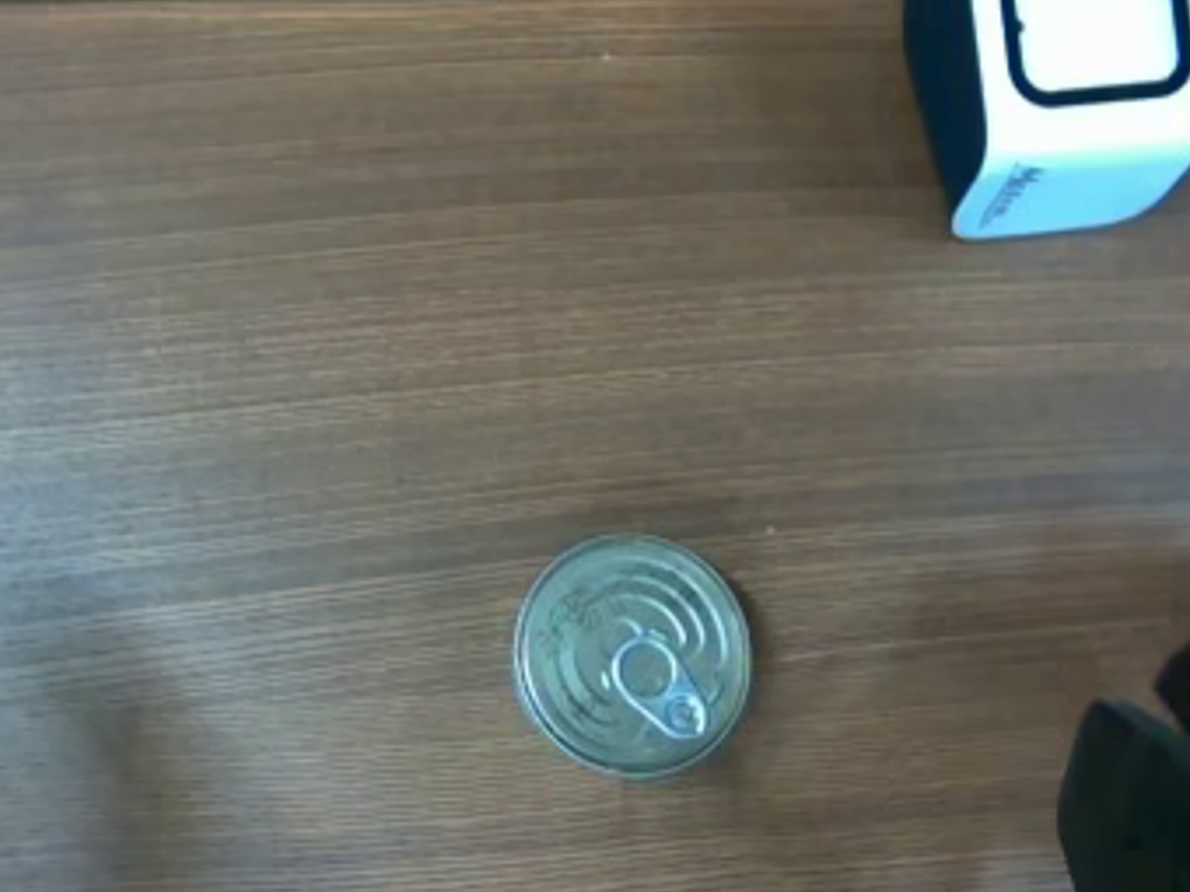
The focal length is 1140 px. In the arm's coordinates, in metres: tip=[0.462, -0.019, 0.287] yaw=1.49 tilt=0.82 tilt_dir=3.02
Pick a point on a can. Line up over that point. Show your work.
Can: pixel (631, 655)
Where the gripper would land: (452, 787)
Gap right in the image ~ 0.056 m
Gap up in the image ~ 0.040 m
Image right, in the arm's axes = (cos(yaw), sin(yaw)) = (cos(1.49), sin(1.49)) = (0.081, 0.997)
Image up, in the arm's axes = (-sin(yaw), cos(yaw)) = (-0.997, 0.081)
Move = gap right * image right + gap up * image up = 0.056 * (0.081, 0.997) + 0.040 * (-0.997, 0.081) = (-0.035, 0.059) m
New position = tip + move = (0.462, -0.019) + (-0.035, 0.059) = (0.427, 0.040) m
Distance to move = sqrt((-0.035)**2 + 0.059**2) = 0.069 m
Lined up before the move (within 0.02 m)? 0.069 >= 0.02, so no
